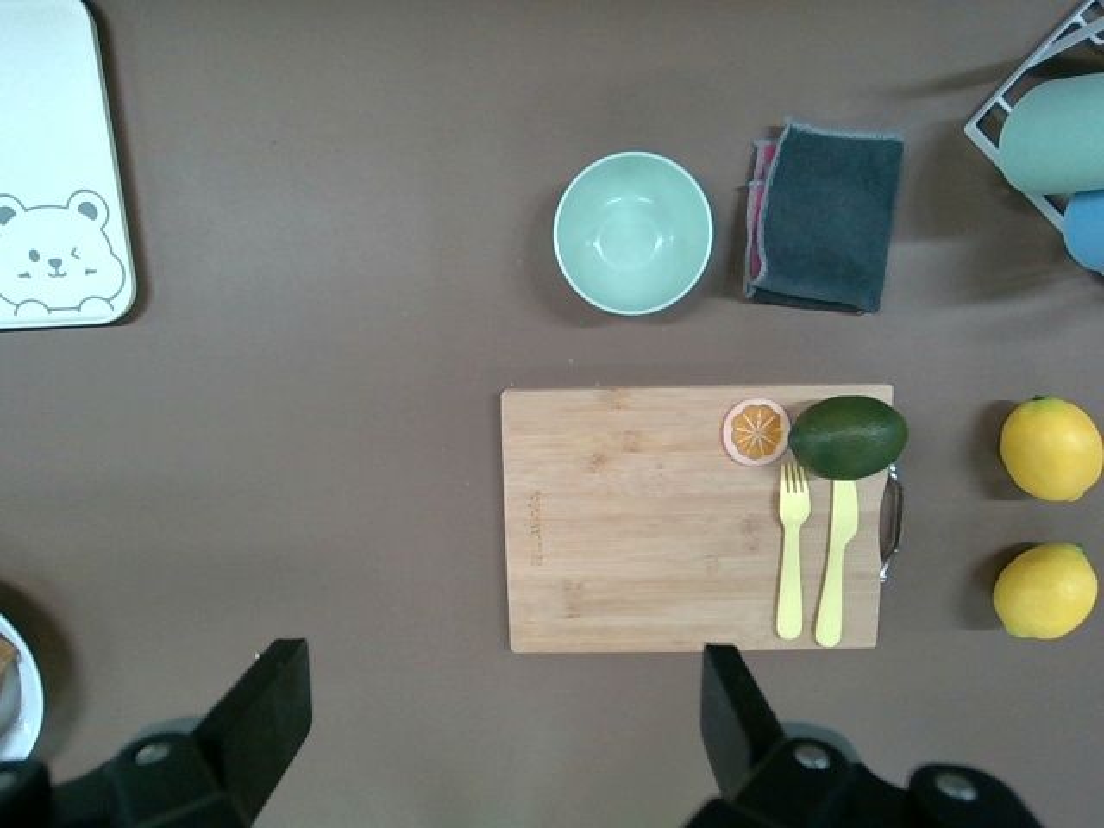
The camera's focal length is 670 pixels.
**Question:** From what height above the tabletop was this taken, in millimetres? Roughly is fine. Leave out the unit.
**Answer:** 573

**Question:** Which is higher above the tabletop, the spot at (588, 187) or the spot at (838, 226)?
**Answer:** spot at (588, 187)

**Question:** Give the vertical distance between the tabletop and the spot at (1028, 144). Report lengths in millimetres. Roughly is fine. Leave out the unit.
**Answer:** 68

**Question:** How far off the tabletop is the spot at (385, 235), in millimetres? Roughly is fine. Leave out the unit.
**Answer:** 0

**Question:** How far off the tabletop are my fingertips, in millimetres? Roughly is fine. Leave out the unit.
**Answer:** 421

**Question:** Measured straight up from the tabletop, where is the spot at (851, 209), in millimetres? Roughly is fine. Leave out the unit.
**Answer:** 18

